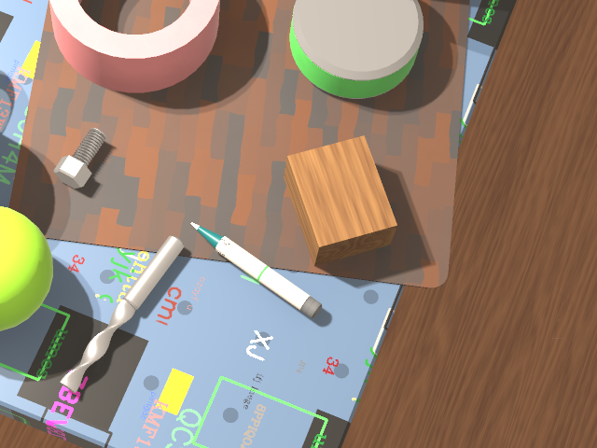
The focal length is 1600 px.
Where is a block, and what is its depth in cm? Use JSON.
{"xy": [340, 200], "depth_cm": 97.9}
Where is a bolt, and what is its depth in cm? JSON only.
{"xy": [80, 160], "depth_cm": 99.7}
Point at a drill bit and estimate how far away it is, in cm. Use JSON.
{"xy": [126, 309], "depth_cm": 97.0}
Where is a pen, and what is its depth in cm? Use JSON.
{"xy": [261, 273], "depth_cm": 98.2}
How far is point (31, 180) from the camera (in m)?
1.004
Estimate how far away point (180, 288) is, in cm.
98.7
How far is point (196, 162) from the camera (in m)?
1.018
